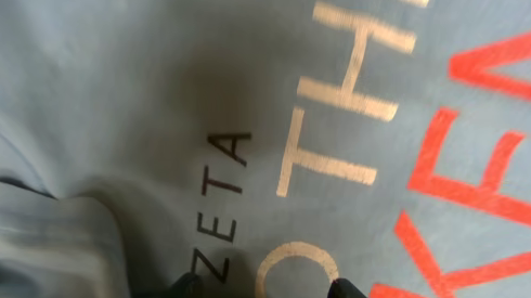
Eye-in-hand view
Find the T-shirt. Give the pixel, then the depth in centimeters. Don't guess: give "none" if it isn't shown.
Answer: (x=137, y=102), 11.7 cm
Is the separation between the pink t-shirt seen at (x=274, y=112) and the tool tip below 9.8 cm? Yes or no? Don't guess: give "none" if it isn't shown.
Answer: none
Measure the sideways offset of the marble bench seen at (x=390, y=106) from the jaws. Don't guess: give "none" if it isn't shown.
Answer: none
